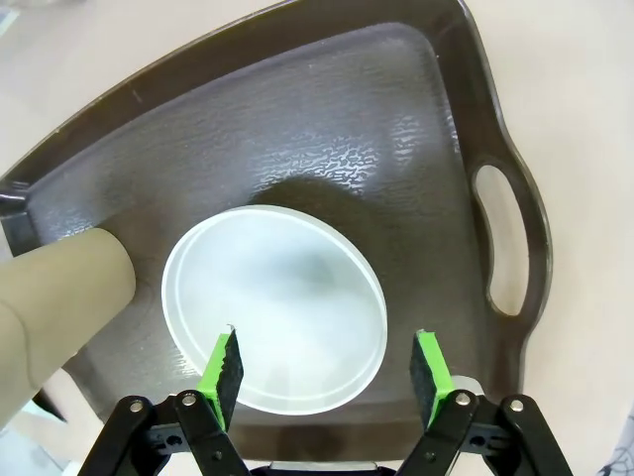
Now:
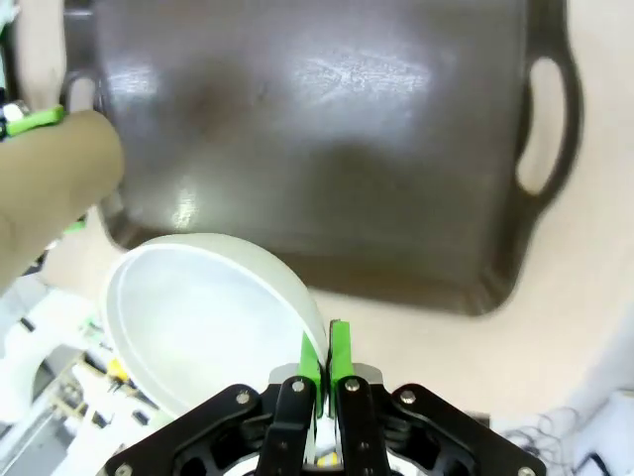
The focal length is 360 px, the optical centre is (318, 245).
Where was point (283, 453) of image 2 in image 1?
on the gripper
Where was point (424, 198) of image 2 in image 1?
[397, 352]
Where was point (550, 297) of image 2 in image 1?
[559, 389]
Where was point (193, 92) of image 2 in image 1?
[136, 292]
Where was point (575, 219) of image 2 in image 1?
[565, 313]
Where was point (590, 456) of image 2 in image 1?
out of view
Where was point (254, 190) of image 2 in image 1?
hidden
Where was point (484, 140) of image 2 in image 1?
[444, 277]
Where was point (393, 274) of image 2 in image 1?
[389, 424]
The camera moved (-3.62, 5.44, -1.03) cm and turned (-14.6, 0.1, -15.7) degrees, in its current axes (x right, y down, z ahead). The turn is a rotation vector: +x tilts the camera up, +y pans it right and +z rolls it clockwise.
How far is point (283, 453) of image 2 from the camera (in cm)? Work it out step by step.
In image 1: it moves with the camera, so can't triangulate
Depth ≈ 7.7 cm
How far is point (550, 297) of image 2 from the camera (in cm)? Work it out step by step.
In image 1: (559, 389)
Lens distortion: too large to triangulate
Depth ≈ 24.9 cm
